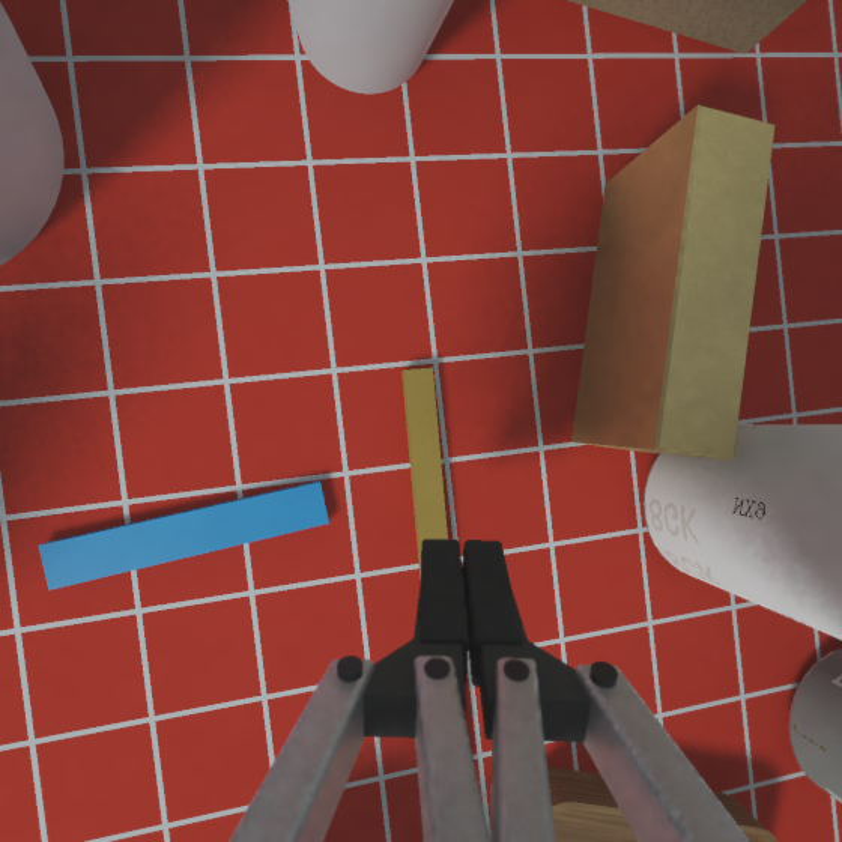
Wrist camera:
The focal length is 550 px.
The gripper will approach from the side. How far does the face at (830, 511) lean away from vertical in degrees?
0°

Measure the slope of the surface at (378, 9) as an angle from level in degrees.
83°

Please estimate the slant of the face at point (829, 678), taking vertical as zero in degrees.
0°

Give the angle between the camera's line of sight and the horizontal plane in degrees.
80°

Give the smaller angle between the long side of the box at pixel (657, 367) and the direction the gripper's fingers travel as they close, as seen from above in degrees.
83°

